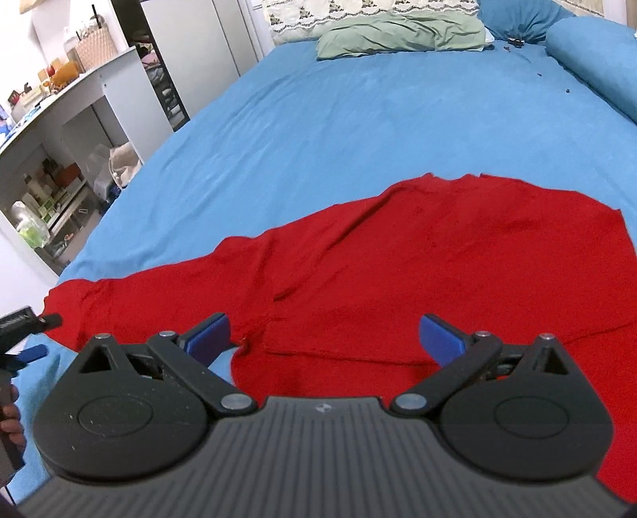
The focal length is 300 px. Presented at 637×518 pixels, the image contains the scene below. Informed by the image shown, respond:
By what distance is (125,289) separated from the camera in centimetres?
32.3

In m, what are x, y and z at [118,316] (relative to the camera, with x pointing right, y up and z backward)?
(-0.248, -0.069, -0.290)

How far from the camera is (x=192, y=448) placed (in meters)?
0.043

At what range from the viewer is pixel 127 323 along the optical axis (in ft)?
0.913

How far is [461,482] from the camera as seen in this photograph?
0.036m

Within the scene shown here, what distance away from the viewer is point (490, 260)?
0.255m

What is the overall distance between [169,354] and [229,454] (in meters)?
0.045

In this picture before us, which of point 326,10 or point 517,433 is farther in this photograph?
point 326,10

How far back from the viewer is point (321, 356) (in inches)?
8.74

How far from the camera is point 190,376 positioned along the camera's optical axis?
6.9 centimetres

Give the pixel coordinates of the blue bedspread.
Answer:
(357,126)

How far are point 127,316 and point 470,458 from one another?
357mm

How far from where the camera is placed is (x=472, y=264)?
25.7 cm

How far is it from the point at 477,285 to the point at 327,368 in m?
0.149

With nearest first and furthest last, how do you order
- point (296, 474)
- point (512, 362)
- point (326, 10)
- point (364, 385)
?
point (296, 474) → point (512, 362) → point (364, 385) → point (326, 10)

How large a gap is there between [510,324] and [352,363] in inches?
5.22

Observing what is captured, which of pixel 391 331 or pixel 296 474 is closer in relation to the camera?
pixel 296 474

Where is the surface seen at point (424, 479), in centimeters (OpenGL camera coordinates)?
(1.7, -3.7, -3.8)
